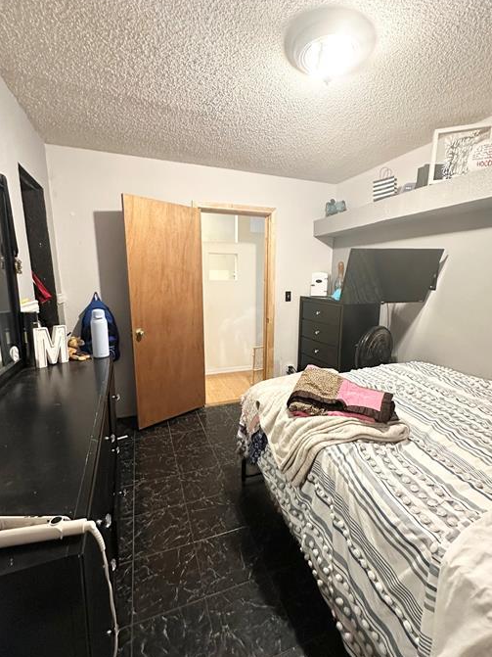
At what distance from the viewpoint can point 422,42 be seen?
4.36 feet

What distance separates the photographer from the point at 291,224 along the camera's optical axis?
10.9ft

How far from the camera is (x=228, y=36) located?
1306 mm

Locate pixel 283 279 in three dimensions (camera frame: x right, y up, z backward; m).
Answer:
(0.44, 0.56, -3.40)

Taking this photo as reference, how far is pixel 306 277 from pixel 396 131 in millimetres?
1628

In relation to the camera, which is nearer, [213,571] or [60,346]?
[213,571]

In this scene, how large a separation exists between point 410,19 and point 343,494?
6.20ft

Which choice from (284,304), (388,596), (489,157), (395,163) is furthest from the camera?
(284,304)

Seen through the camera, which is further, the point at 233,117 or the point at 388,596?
the point at 233,117

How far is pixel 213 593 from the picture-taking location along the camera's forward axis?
4.31 ft

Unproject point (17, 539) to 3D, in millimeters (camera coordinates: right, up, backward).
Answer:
(-453, -420, -576)

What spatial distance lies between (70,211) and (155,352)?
1429 mm

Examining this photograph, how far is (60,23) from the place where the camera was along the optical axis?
4.15ft

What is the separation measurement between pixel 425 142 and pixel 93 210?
2837mm

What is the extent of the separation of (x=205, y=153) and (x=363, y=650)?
3127 millimetres

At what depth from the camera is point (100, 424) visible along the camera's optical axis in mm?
1087

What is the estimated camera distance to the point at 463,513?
840mm

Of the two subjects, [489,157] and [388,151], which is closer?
[489,157]

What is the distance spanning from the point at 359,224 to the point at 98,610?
295cm

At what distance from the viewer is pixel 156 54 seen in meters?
1.42

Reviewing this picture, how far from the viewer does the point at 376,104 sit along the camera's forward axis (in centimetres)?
181

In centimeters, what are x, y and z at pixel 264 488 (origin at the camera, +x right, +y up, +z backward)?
(13, -110, -198)

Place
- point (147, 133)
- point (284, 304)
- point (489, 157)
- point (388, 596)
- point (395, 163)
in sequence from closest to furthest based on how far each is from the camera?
point (388, 596) → point (489, 157) → point (147, 133) → point (395, 163) → point (284, 304)
